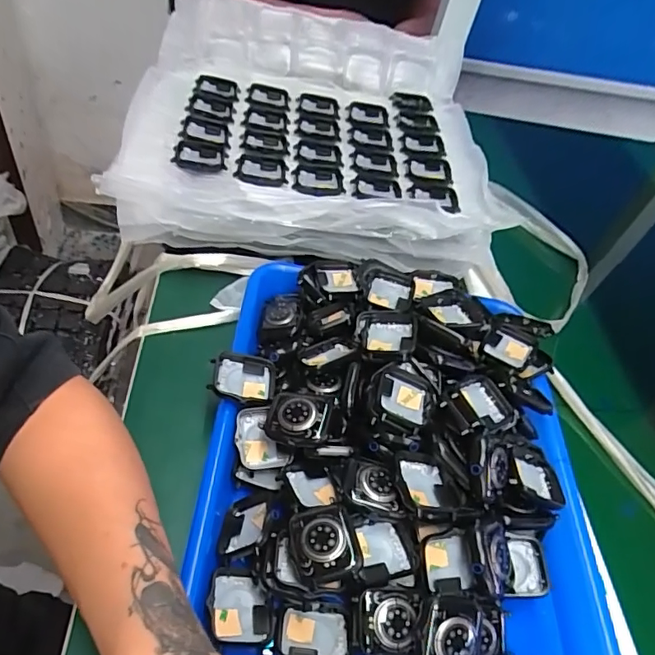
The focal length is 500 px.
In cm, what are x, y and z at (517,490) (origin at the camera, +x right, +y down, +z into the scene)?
(12.2, 10.8, 32.3)

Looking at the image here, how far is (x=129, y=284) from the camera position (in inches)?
19.02

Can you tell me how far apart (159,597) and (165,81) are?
0.529 metres

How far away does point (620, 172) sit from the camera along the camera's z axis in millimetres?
906

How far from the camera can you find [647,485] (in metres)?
0.395

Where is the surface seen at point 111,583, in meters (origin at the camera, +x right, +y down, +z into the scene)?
(-0.095, 0.113, 0.195)

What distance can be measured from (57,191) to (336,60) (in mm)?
1217

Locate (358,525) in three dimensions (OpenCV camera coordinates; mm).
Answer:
(18, 120, 286)

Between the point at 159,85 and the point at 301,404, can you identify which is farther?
the point at 159,85

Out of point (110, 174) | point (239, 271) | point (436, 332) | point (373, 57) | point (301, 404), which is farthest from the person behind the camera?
point (373, 57)

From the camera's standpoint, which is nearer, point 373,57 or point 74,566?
point 74,566

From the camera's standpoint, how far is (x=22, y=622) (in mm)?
370

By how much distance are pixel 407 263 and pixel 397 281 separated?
0.269ft

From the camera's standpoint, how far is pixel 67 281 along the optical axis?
111.2cm

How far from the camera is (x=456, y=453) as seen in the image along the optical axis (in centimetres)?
31.0

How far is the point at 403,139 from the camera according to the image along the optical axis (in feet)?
1.895

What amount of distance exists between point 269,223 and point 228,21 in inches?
13.54

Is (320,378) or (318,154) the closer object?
(320,378)

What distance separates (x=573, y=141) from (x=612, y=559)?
720mm

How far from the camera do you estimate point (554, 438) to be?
1.208ft

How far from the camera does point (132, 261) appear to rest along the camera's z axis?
559mm

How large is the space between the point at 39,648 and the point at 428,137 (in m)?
0.620

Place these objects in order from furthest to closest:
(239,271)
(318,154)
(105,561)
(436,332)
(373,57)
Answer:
(373,57) > (318,154) > (239,271) > (436,332) > (105,561)
